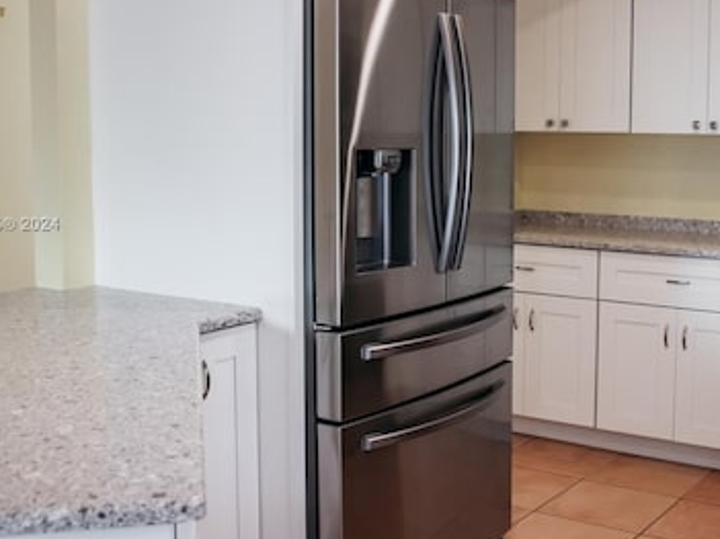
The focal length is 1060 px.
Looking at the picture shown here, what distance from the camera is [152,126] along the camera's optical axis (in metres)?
3.08

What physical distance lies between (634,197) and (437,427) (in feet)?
7.38

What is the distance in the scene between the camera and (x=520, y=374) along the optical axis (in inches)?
183

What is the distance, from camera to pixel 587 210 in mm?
5060

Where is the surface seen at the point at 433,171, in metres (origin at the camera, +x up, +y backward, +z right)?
(0.28, -2.96, 0.21)

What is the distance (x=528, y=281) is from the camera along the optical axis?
4550mm

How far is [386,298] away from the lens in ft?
9.40

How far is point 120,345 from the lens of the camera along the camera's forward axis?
243 centimetres

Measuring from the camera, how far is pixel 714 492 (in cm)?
400

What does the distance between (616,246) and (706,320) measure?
466 mm

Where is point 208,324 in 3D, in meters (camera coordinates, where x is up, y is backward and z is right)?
(-0.14, -2.72, -0.38)

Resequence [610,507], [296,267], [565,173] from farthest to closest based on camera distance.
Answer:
[565,173]
[610,507]
[296,267]

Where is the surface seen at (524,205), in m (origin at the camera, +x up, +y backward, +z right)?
(0.32, -5.26, 0.82)

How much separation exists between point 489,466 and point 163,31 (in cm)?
165

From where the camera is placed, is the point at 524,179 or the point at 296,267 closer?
the point at 296,267

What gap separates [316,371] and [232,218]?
481 mm

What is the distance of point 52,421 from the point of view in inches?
72.0

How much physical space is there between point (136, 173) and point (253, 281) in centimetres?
54

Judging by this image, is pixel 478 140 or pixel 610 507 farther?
pixel 610 507

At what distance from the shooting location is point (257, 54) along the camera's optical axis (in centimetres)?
279

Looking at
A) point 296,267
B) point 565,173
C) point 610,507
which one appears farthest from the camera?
point 565,173

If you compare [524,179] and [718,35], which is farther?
[524,179]

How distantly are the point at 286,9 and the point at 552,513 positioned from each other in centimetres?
210
